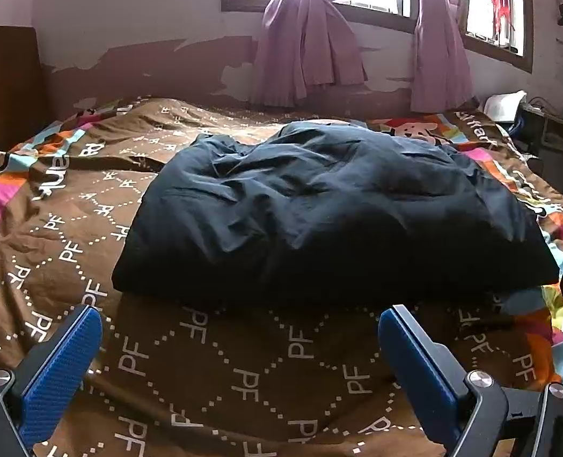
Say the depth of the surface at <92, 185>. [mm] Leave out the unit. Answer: 495
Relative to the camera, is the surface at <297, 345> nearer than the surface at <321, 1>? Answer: Yes
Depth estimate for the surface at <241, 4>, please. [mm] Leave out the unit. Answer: 1138
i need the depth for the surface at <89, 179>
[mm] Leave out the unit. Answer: 522
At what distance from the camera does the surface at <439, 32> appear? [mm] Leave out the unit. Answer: 1216
